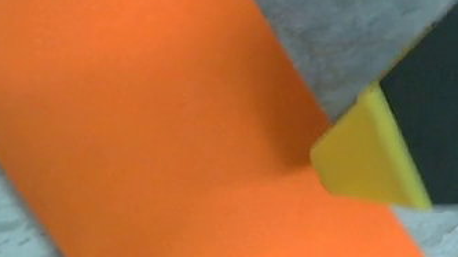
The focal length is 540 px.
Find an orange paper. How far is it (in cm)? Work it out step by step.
Position in the image: (95, 36)
Opposite edges: (65, 254), (309, 94)
Apparent size = √((309 − 65)² + (254 − 94)²) = 292 px
Real size ≈ 9.4 cm
Distance from the camera = focal length × real size ÷ apparent size = 540 × 9.4 ÷ 292 = 17.4 cm
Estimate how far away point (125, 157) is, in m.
0.167
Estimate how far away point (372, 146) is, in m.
0.143
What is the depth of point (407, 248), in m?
0.203
